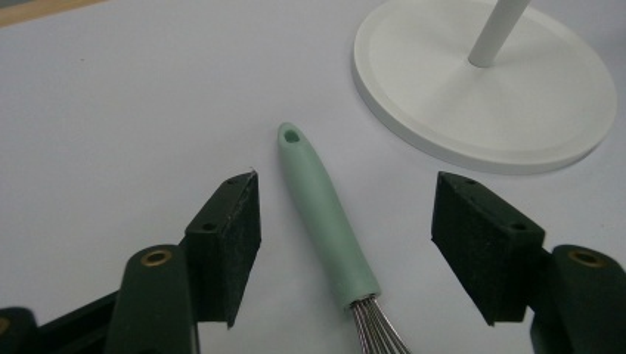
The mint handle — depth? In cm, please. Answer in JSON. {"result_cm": 17.6}
